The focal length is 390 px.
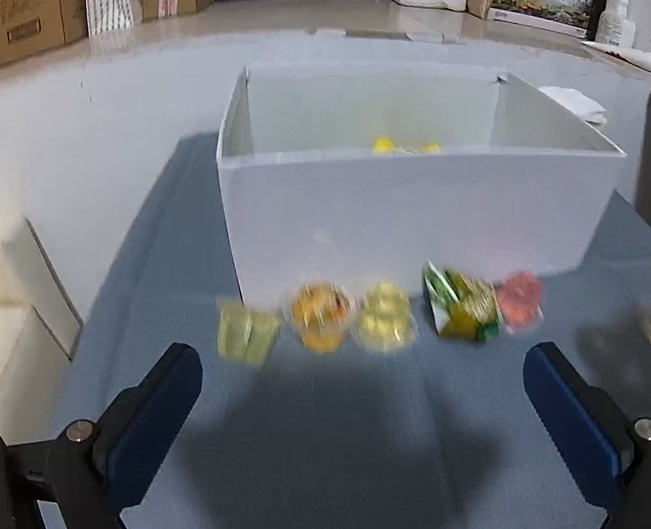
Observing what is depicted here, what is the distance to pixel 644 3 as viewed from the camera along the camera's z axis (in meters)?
0.494

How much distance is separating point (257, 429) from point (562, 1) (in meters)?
1.021

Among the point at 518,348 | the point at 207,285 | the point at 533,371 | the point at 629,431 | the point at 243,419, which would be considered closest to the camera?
the point at 629,431

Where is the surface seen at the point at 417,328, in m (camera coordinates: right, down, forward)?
(0.063, 0.045, 0.267)

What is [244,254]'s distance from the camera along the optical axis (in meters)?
0.239

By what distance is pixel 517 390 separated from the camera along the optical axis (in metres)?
0.226

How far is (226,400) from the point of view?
22.8cm

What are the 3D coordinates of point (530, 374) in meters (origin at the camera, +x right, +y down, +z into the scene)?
(0.059, 0.034, 0.101)

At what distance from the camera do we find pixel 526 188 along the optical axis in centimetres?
22.9

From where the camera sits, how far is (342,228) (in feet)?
0.765

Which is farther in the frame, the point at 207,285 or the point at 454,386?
the point at 207,285

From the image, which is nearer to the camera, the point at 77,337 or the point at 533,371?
the point at 533,371

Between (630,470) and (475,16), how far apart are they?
3.016ft

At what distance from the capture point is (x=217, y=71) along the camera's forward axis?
1.563 ft

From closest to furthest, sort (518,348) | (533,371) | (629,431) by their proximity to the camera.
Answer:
(629,431), (533,371), (518,348)

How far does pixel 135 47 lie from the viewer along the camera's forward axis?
44.9 cm

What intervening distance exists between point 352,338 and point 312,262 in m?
0.059

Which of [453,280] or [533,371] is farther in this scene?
[453,280]

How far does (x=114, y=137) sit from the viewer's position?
1.718 feet

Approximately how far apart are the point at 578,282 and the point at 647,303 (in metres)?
0.077

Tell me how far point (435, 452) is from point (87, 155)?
627 millimetres

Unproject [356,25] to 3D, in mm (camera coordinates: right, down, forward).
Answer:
(38, -342, 489)

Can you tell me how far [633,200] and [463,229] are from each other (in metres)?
0.768
